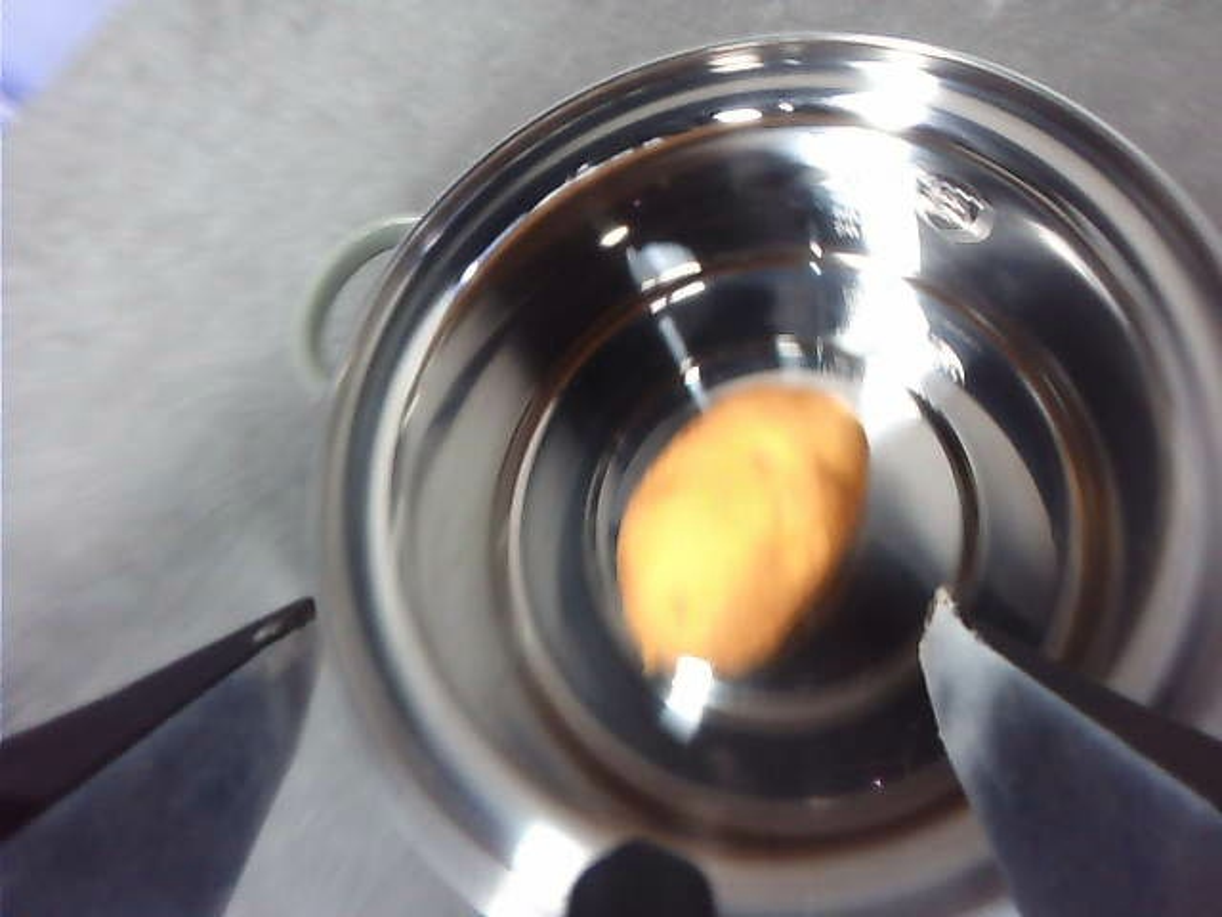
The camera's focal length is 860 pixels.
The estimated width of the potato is 6.1 cm.
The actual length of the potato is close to 9.7 cm.
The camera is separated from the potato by 23.4 cm.
